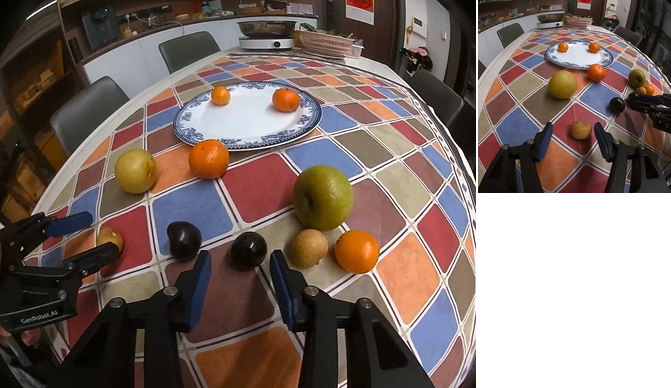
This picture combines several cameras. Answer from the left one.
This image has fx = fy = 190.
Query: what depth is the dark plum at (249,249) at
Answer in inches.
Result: I'd say 4.7 in.
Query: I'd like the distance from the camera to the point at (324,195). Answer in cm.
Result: It's roughly 11.5 cm from the lens.
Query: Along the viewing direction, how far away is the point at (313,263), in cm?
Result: I'd say 11.5 cm.
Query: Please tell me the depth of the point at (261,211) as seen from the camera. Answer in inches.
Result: That's 6.3 in.
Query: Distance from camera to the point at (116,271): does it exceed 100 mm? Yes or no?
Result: Yes.
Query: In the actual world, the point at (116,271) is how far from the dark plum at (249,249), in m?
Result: About 0.128 m apart.
